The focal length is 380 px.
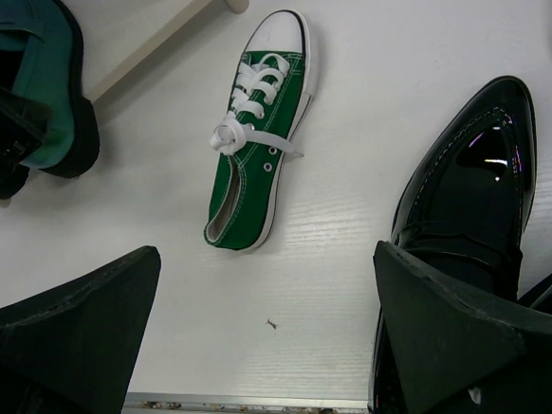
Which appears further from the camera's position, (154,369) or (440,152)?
(154,369)

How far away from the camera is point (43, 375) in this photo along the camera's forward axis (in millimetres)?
77

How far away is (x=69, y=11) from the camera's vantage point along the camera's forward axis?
467 mm

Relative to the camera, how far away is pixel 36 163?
394 millimetres

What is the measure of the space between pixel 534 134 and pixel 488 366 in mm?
290

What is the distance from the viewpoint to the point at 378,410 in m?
0.258

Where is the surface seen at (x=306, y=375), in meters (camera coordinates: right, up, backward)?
(0.030, -0.165, -0.365)

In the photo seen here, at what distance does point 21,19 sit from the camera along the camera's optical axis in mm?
404

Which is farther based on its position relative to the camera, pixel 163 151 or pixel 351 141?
pixel 163 151

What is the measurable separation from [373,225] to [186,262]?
216 mm

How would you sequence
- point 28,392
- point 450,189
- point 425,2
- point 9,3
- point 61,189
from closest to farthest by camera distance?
point 28,392, point 450,189, point 425,2, point 9,3, point 61,189

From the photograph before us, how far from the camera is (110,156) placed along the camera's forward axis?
50.5 centimetres

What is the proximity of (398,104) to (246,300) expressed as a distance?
0.836ft

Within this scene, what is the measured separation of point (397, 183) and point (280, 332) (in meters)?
0.189

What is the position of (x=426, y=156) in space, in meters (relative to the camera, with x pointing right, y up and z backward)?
(0.133, 0.044, -0.329)

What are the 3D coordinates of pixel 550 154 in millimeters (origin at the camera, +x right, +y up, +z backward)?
(233, 44, -313)

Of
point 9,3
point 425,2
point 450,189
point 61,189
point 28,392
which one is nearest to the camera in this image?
point 28,392

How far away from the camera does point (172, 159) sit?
1.523ft

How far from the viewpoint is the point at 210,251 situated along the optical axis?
42.6 cm

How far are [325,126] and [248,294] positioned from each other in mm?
196

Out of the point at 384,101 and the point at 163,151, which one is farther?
the point at 163,151

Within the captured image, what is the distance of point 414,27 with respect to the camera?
0.372 m

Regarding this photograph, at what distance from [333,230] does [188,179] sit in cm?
18.8
